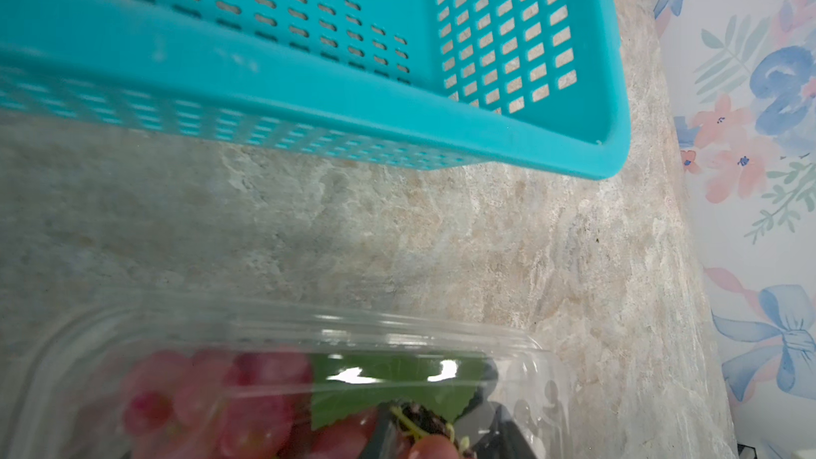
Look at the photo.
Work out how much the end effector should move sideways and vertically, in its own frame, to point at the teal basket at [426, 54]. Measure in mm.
left 14 mm / up 93 mm
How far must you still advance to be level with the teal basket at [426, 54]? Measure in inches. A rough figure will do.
7 in
